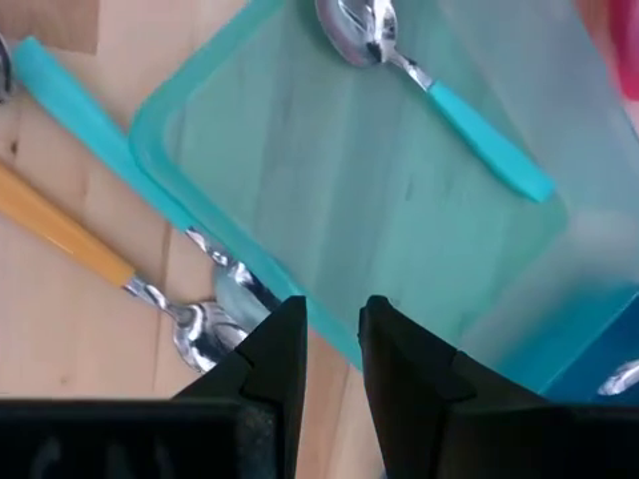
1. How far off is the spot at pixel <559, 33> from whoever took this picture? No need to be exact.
28 centimetres
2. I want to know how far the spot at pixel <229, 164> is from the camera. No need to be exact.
23 centimetres
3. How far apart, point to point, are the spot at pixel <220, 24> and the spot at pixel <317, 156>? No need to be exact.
8 centimetres
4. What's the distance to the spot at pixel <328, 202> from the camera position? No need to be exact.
26 centimetres
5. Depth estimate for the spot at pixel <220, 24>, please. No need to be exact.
21 centimetres
